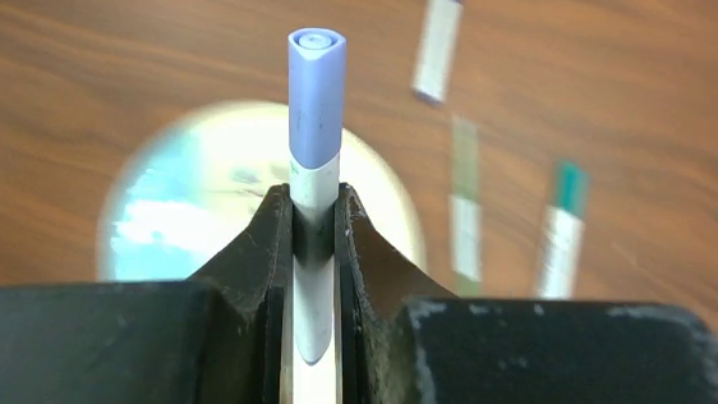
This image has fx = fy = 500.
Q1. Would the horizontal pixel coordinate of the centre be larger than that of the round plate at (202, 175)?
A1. Yes

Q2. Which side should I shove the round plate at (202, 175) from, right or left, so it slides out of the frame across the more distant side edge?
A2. Left

